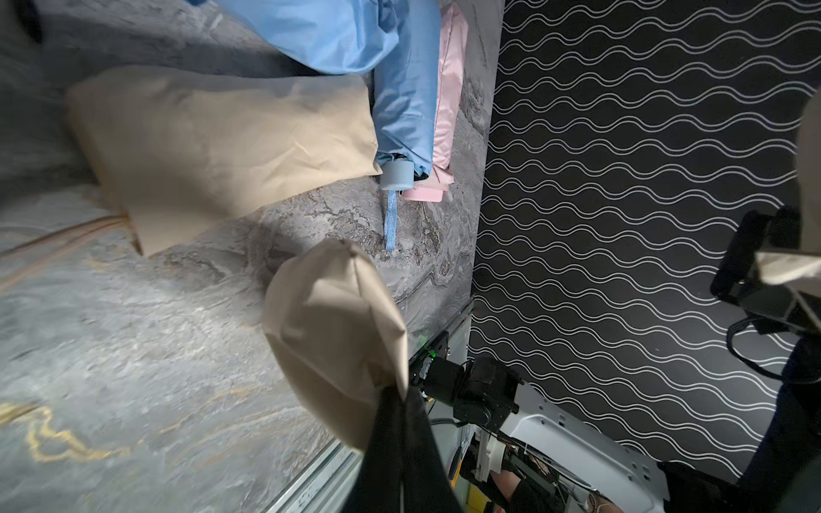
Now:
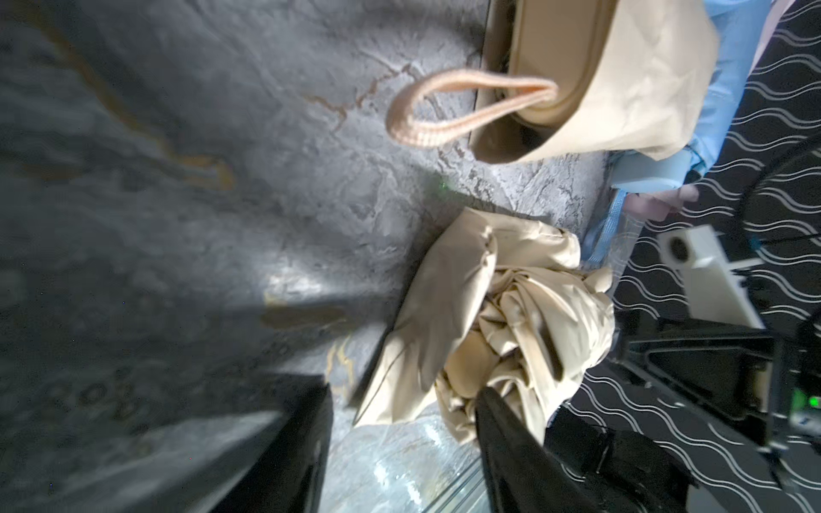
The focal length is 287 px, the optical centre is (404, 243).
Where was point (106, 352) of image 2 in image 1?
out of view
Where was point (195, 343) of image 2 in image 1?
out of view
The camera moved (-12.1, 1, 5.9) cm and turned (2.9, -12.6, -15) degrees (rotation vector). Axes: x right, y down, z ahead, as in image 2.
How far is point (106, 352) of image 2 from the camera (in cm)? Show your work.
In image 1: out of view, so can't triangulate
Depth ≈ 5.3 cm
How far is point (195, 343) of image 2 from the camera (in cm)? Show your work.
In image 1: out of view, so can't triangulate
Depth ≈ 6.3 cm
